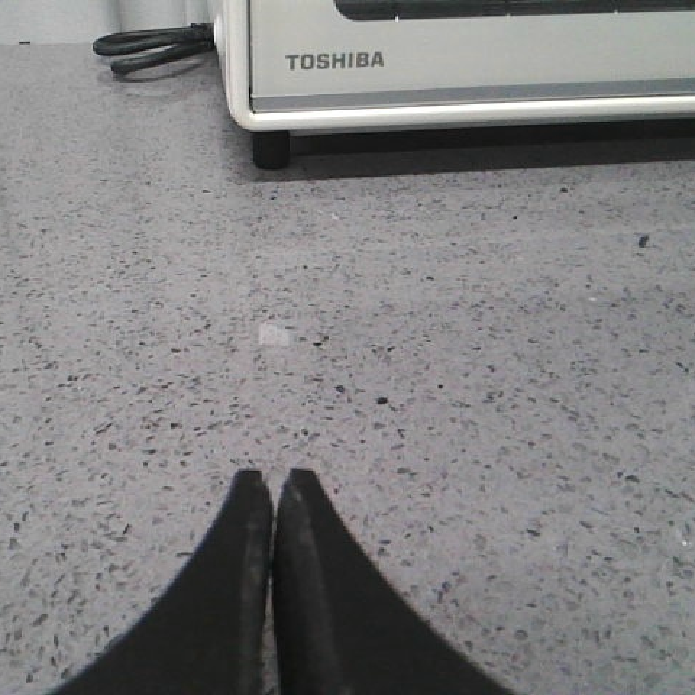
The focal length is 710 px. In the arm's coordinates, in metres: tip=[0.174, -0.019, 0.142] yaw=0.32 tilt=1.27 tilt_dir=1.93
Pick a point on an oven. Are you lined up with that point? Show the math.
Oven: at (477, 65)
Going straight down, the gripper lands at: (293, 655)
Offset right in the picture ≈ 0.087 m
Offset up in the picture ≈ 0.236 m
Picture right, in the arm's axes = (cos(yaw), sin(yaw)) = (cos(0.32), sin(0.32)) = (0.949, 0.315)
Picture up, in the arm's axes = (-sin(yaw), cos(yaw)) = (-0.315, 0.949)
Move = offset right × picture right + offset up × picture up = 0.087 × (0.949, 0.315) + 0.236 × (-0.315, 0.949) = (0.008, 0.251) m
New position = tip + move = (0.174, -0.019) + (0.008, 0.251) = (0.182, 0.232) m
Length of the move = √(0.008² + 0.251²) = 0.251 m
Lined up (within 0.02 m)? 0.251 ≥ 0.02, so no
